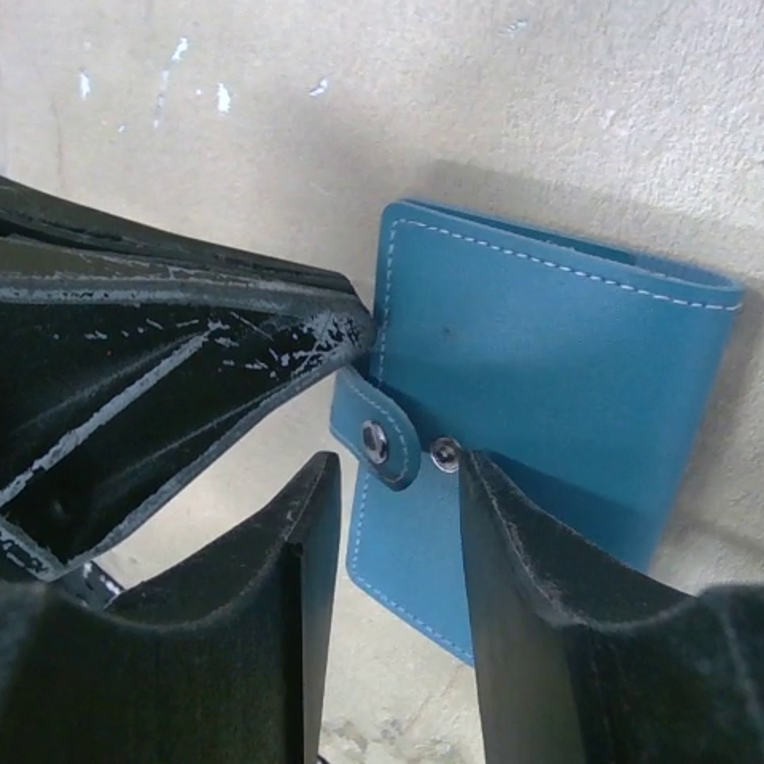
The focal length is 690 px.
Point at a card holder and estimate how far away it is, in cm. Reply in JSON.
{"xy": [540, 365], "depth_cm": 13.7}
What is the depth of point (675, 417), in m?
0.125
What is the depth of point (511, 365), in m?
0.140
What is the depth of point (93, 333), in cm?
12.2
